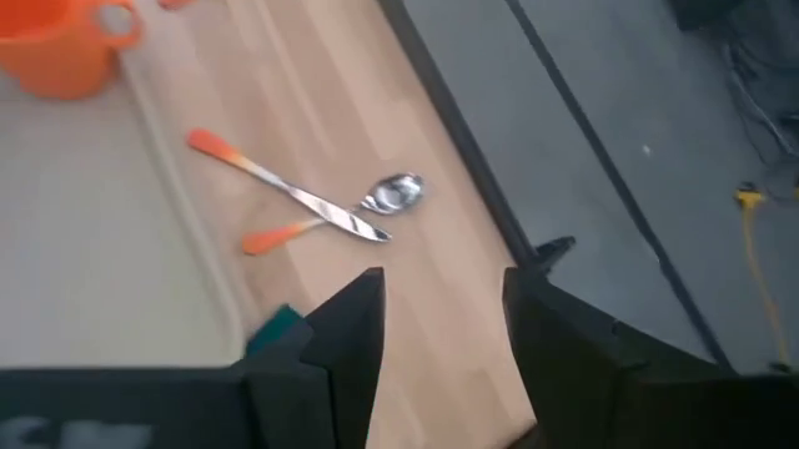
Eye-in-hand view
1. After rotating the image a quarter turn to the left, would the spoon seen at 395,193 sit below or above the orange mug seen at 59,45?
above
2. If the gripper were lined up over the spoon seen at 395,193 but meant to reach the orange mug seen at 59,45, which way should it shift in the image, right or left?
left
